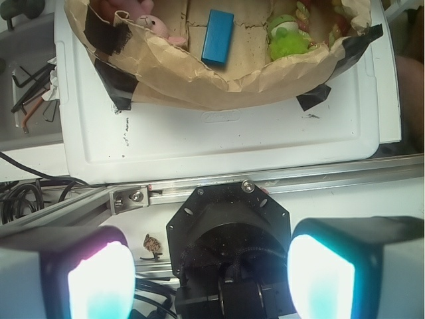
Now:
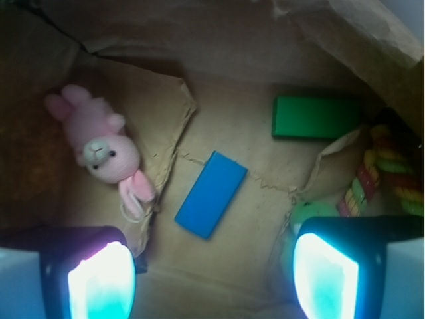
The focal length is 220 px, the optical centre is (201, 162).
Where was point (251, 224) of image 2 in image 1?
[247, 52]
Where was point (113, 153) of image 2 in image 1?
[153, 22]
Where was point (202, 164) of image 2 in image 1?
[205, 26]
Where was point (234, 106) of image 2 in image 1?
out of view
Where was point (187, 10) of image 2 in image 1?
out of view
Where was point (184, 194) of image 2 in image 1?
[200, 47]
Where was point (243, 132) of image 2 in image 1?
out of view
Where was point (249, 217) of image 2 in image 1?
[244, 49]
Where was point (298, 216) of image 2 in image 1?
[272, 25]
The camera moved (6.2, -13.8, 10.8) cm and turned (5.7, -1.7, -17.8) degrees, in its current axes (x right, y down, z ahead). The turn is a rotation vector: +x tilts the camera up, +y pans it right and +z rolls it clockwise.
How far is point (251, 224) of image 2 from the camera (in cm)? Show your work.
Same point in image 1: (247, 52)
Lens distortion: small
With the camera's turn undone = (247, 52) rotated by (-5.7, 1.7, 17.8) degrees = (279, 96)
Shift in y = 96 − 224 = -128 px
Pixels from centre = 96 − 162 = -66 px
Depth = (focal length × move down − pixels from centre × move ahead) / shift = (220 × (-13.8) − (-66) × 10.8) / (-128) = (-3036 − (-712.8)) / (-128) = -2323.2 / (-128) = 18.1 cm
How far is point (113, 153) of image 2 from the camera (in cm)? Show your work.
Same point in image 1: (153, 22)
Lens distortion: too large to triangulate
Depth by eye ≈ 15.3 cm
